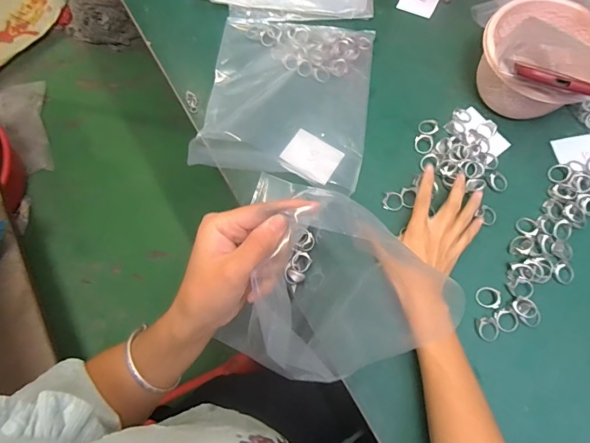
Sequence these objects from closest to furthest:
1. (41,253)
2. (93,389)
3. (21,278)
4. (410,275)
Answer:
(93,389), (410,275), (21,278), (41,253)

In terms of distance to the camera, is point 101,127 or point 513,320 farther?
point 101,127

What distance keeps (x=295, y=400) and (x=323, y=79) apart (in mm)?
483

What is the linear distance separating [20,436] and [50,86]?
1.449m

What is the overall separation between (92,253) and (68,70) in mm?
670

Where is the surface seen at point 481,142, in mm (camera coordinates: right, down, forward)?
(249, -106, 533)

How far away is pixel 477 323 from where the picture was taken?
0.455m

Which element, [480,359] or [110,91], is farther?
[110,91]

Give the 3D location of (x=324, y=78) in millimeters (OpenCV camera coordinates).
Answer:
(40, -204, 556)

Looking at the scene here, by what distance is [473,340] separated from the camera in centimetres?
44.9

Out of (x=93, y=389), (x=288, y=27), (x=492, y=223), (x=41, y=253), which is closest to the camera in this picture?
(x=93, y=389)

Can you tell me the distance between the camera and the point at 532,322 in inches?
17.86

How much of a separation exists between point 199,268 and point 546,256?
1.386ft

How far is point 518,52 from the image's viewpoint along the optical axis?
0.577m

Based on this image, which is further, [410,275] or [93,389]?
[410,275]

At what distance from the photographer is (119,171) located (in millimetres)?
1291

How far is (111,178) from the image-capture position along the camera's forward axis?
1289 mm

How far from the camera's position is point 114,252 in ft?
4.222

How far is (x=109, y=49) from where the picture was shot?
1.346 m

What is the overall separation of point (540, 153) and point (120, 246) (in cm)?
121.1

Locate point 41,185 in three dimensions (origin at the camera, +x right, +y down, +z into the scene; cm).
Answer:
(-86.0, -12.2, 126.4)

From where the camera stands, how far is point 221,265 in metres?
0.268

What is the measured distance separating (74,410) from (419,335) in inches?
12.50
